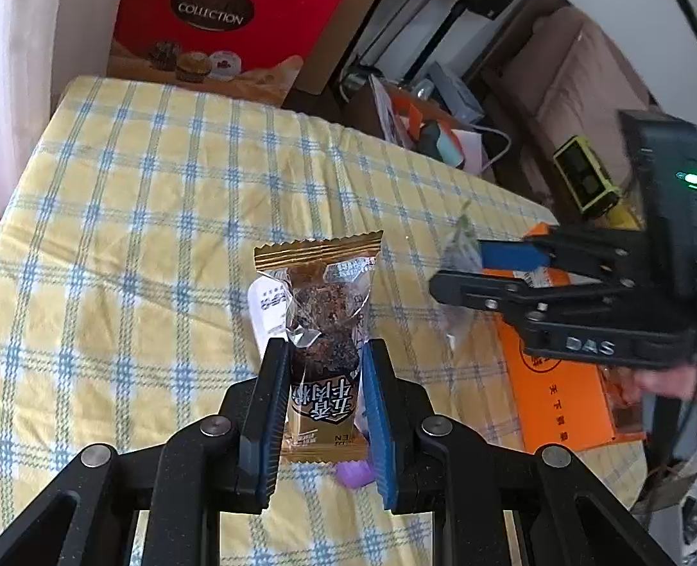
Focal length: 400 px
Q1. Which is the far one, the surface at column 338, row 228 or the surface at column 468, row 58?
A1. surface at column 468, row 58

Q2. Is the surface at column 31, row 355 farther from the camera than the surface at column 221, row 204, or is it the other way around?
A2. surface at column 221, row 204

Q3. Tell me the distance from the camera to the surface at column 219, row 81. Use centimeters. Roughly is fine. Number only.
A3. 52

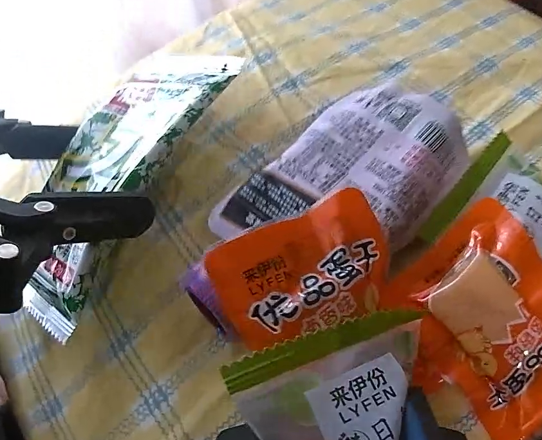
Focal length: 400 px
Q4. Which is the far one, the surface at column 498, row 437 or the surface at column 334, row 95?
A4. surface at column 334, row 95

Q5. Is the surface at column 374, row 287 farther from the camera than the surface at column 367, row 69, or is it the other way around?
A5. surface at column 367, row 69

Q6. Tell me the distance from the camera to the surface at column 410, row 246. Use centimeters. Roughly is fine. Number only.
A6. 14

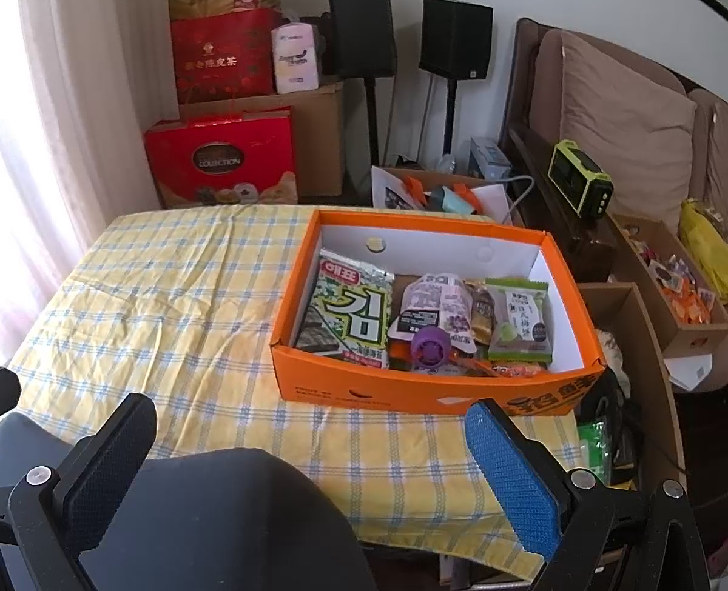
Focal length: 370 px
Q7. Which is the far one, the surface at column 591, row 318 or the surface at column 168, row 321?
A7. surface at column 591, row 318

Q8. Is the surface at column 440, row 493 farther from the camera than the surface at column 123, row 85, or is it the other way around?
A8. surface at column 123, row 85

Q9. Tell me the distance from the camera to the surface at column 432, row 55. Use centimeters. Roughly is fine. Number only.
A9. 85

